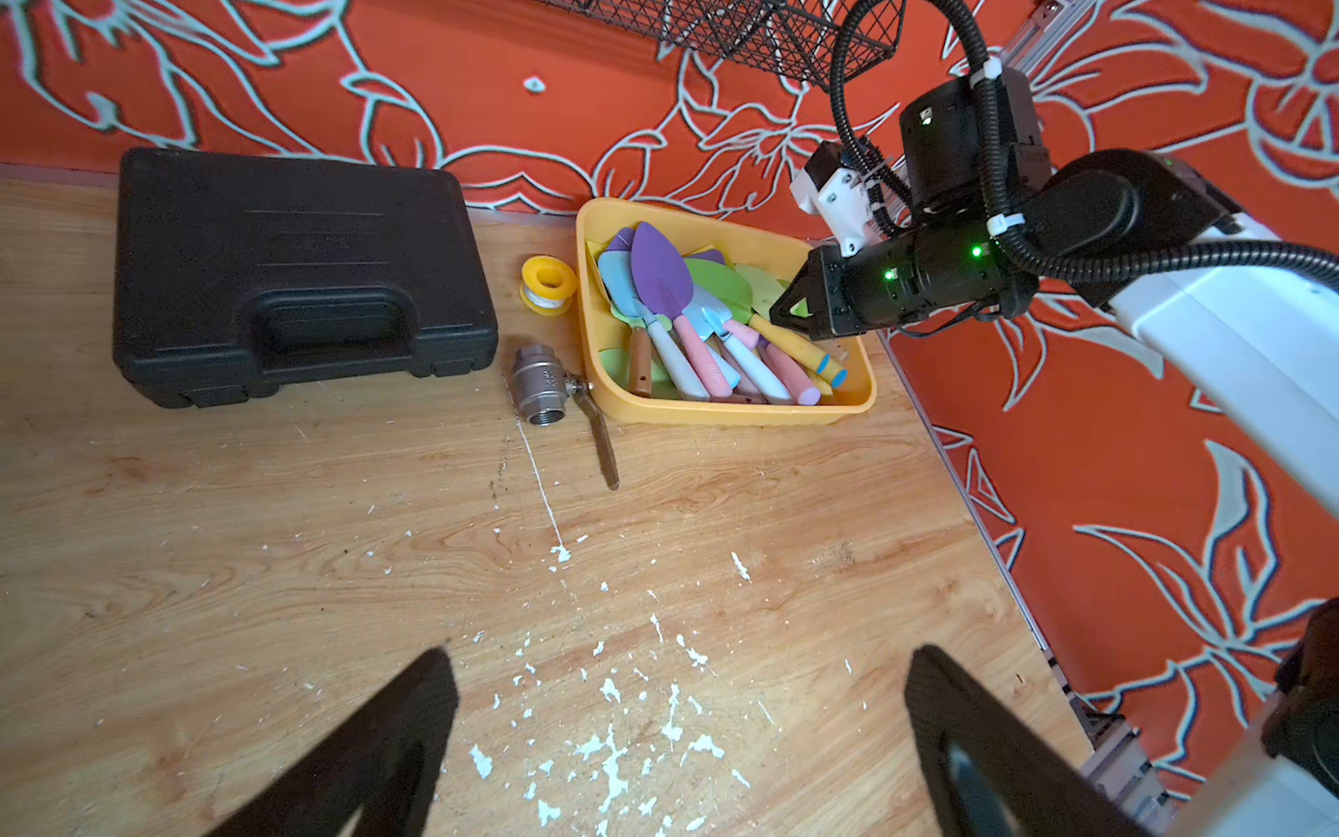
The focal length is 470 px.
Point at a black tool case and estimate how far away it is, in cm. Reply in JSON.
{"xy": [295, 271], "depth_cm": 35.5}
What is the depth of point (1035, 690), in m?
0.539
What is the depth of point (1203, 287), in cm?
23.0
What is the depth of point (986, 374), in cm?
68.7
